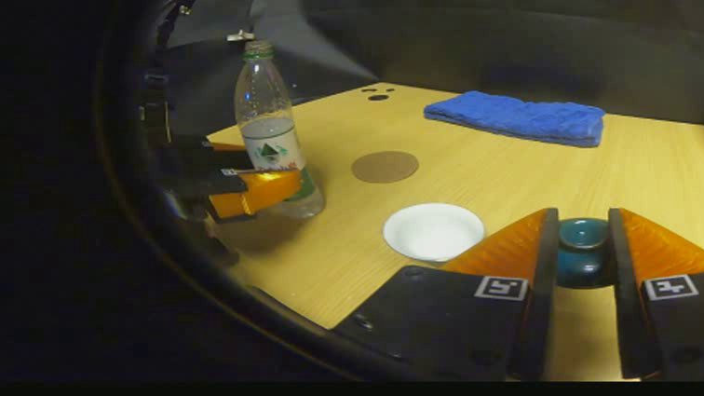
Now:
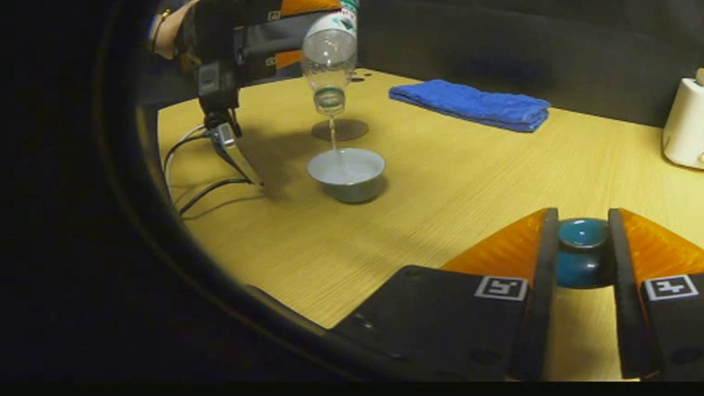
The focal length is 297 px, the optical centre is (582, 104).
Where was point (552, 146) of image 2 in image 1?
[627, 162]
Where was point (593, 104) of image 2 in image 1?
[648, 108]
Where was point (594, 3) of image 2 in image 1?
[644, 2]
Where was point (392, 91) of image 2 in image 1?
[428, 110]
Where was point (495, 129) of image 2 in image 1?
[560, 146]
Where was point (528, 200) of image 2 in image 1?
hidden
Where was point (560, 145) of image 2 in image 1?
[634, 160]
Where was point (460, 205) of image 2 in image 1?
hidden
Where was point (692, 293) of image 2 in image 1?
on the gripper
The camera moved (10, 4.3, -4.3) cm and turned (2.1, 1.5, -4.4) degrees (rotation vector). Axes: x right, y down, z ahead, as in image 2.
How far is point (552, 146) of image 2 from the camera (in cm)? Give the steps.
Same point in image 1: (627, 162)
Lens distortion: too large to triangulate
Estimated depth ≈ 49.1 cm
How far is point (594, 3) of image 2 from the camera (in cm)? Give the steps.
Same point in image 1: (644, 2)
Lens distortion: too large to triangulate
Estimated depth ≈ 59.0 cm
